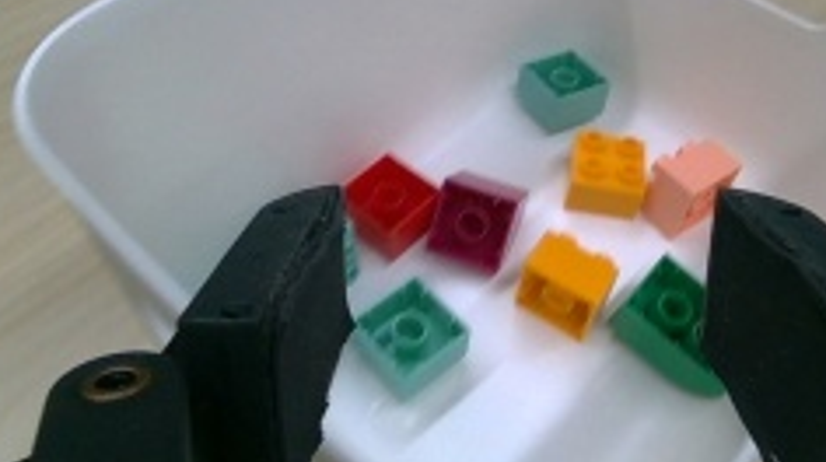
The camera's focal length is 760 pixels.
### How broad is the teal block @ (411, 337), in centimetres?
roughly 3.3 cm

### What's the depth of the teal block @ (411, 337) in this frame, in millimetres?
It's 282 mm away.

